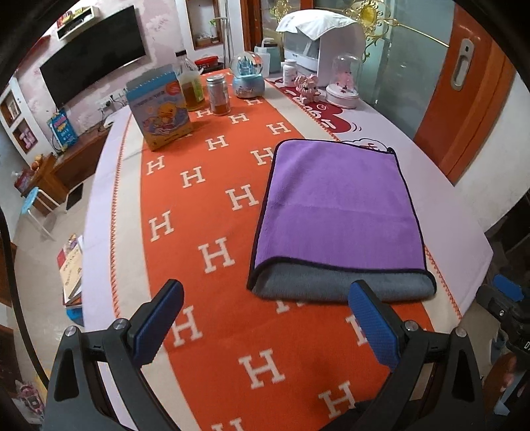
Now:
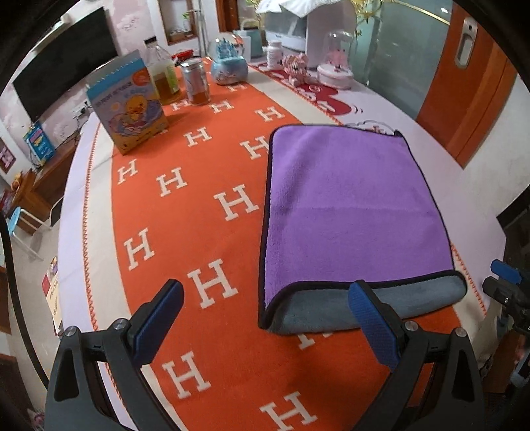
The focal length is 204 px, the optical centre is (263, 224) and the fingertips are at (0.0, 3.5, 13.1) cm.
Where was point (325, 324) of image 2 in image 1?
[299, 292]
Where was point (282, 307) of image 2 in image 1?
[264, 274]
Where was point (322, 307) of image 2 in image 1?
[298, 279]
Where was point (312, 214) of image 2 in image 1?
[300, 210]
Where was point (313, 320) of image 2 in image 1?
[290, 288]
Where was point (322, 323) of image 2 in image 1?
[297, 291]
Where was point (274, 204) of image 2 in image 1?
[271, 200]
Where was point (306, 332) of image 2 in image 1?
[283, 298]
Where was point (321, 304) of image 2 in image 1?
[298, 277]
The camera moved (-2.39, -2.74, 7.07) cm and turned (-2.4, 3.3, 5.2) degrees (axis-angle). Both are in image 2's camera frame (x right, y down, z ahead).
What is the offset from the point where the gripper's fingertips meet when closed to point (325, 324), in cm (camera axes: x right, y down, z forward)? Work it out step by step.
Match in image 1: (299, 292)
Lens distortion: too large to triangulate
Estimated depth ≈ 17.6 cm
Right of the camera ≈ 6.1 cm
Down from the camera ≈ 9.7 cm
From the fingertips = (right, down, depth) − fingertips = (6.1, 9.7, 17.6) − (0.0, 3.5, 13.1) = (6.1, 6.2, 4.5) cm
Is that point where the fingertips would close? no
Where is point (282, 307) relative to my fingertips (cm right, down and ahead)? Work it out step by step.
Match in image 1: (264, 274)
Lens distortion: too large to triangulate
Estimated depth ≈ 18.1 cm
Right of the camera ≈ 1.8 cm
Down from the camera ≈ 7.8 cm
From the fingertips = (right, down, depth) − fingertips = (1.8, 7.8, 18.1) − (0.0, 3.5, 13.1) = (1.8, 4.3, 5.0) cm
Is that point where the fingertips would close? no
